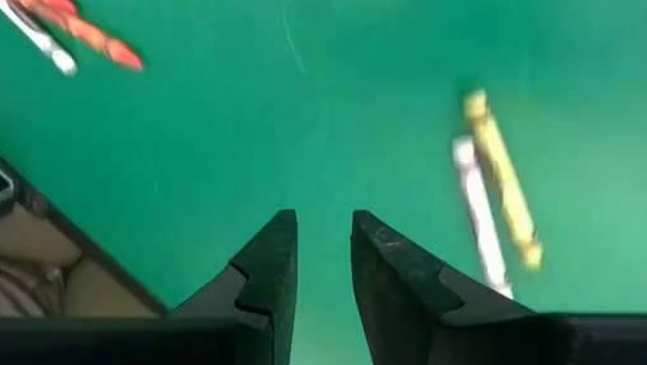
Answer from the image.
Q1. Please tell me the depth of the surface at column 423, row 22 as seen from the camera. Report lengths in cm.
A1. 16.1cm

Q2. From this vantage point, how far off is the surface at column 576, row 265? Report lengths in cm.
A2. 18.5cm

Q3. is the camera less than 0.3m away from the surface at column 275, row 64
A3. yep

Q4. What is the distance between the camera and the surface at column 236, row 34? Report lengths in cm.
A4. 18.4cm

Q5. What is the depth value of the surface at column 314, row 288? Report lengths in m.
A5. 0.235m

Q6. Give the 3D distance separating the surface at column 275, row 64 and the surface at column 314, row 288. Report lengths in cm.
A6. 12.5cm

